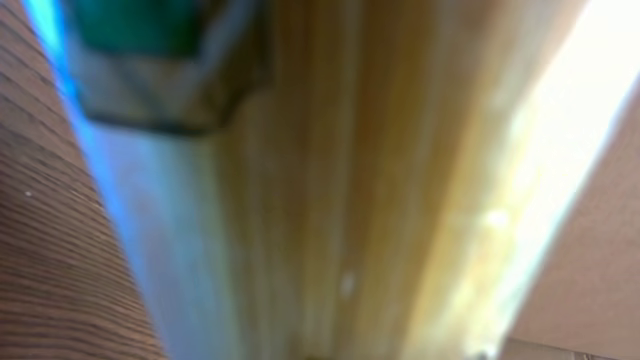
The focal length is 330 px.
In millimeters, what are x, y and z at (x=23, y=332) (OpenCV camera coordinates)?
(-119, 62, 131)

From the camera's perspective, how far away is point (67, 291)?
0.146 metres

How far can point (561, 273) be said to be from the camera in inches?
12.55

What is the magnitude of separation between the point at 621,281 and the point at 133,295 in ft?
1.385

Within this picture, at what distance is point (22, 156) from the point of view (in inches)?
5.02

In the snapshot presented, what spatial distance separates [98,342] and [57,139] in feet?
0.332

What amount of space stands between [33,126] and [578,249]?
1.260ft

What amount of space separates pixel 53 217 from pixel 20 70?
61 millimetres

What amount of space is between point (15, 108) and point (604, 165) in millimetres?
303

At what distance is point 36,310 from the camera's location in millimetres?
134

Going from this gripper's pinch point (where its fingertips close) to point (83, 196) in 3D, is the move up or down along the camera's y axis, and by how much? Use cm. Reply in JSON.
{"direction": "up", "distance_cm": 2.6}

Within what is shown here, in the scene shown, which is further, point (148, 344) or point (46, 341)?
point (148, 344)

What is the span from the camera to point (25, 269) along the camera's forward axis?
130 millimetres

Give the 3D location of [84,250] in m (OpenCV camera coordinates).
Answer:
(-0.110, 0.034, 0.152)

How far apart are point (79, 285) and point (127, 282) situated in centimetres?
2.6

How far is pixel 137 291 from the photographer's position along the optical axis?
0.182m

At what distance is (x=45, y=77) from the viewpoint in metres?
0.134

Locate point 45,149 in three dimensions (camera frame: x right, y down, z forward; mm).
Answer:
(-114, -12, 135)

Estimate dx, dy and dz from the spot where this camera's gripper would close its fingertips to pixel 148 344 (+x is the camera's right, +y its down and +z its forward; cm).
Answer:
(-9.9, 6.3, 9.5)

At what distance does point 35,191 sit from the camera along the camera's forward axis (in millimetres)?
132

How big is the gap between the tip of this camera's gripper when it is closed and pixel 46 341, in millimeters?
129

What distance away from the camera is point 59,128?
0.457 feet
